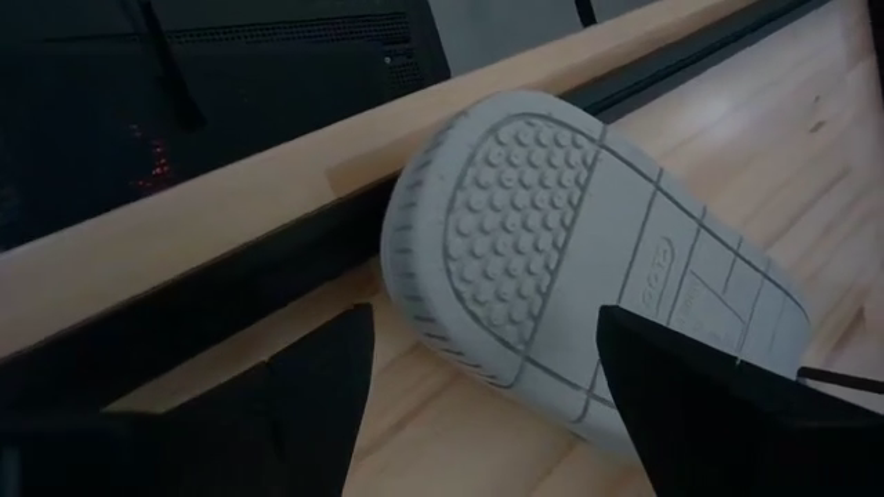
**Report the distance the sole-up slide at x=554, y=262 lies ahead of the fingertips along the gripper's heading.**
0.7 cm

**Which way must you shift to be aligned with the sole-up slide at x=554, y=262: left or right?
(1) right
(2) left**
1

